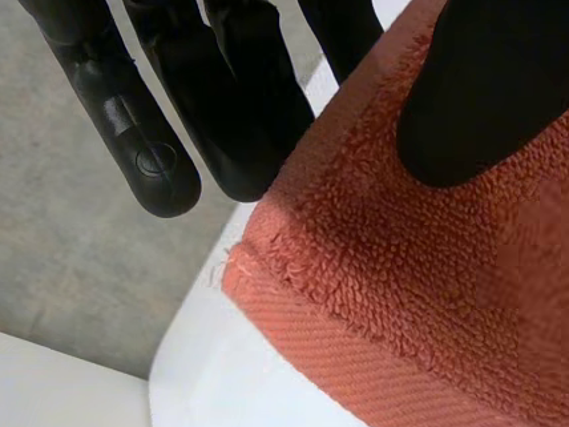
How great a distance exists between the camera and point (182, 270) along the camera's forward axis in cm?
62.2

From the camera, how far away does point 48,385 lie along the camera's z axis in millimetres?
542

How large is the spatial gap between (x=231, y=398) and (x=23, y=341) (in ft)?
0.989

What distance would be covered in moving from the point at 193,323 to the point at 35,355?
0.568ft

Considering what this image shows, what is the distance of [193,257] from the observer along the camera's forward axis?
621mm

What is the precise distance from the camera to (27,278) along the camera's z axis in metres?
0.573

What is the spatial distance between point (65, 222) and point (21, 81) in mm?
150

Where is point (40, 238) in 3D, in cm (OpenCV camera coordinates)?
(-26.0, 2.7, 56.6)

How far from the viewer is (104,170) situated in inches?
22.30

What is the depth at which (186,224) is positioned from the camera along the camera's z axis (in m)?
0.608

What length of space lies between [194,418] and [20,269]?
0.880 ft

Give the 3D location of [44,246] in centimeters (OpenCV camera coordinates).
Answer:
(-25.7, 3.6, 57.0)

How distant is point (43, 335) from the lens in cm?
59.4

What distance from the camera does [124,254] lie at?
59.7 centimetres

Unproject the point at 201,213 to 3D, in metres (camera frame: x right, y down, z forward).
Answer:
(-0.096, 0.000, 0.610)

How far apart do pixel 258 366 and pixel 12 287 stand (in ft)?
1.097

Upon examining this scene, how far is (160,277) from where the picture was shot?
616mm

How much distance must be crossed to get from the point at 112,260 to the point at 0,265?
0.366ft
